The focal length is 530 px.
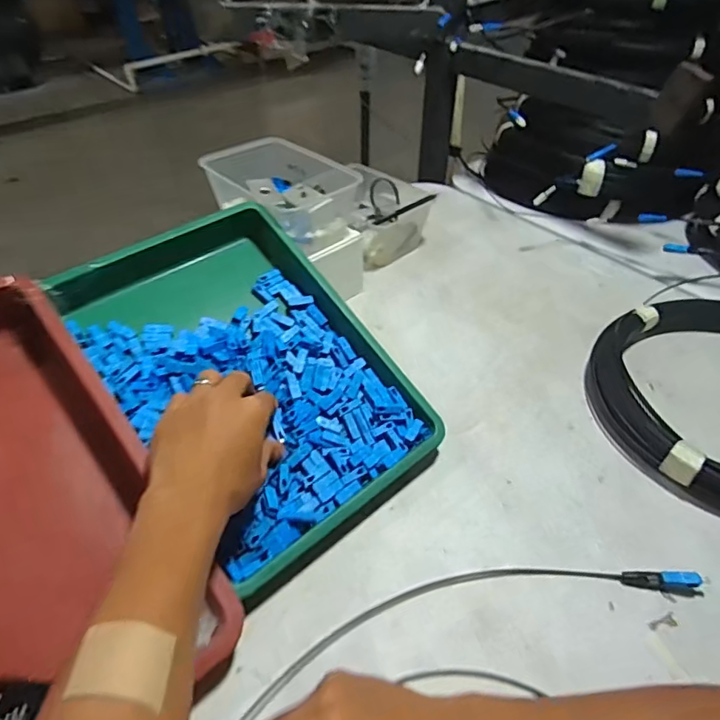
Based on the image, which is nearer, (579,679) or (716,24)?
(579,679)

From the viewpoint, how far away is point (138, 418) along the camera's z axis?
443 mm

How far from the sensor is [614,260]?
73.8 cm

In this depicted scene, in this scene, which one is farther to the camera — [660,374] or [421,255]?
[421,255]

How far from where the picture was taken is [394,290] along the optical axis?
2.290 feet

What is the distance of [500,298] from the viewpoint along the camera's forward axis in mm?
683

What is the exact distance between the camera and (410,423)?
495 millimetres

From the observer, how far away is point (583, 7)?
674mm

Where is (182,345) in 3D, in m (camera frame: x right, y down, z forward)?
(-0.160, -0.013, 0.480)

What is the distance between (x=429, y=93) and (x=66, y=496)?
30.43 inches

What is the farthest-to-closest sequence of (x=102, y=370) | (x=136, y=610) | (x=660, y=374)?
1. (x=660, y=374)
2. (x=102, y=370)
3. (x=136, y=610)

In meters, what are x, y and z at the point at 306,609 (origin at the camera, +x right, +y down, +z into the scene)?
(-0.041, 0.192, 0.410)

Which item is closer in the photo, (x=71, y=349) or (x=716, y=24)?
(x=71, y=349)

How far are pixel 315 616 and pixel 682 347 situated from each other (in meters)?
0.481

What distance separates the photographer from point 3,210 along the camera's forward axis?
235.7 cm

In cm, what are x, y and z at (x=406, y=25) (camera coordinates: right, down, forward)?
(7.0, -50.9, 81.1)

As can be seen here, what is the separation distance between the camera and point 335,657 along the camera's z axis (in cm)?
37.5

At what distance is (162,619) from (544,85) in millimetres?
764

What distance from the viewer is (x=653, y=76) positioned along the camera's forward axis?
0.670m

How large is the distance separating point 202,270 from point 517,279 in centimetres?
51.2

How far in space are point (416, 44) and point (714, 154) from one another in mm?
461

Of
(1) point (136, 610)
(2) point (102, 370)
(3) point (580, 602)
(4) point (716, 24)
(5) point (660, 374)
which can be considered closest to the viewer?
(1) point (136, 610)

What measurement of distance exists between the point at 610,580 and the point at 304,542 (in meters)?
0.241
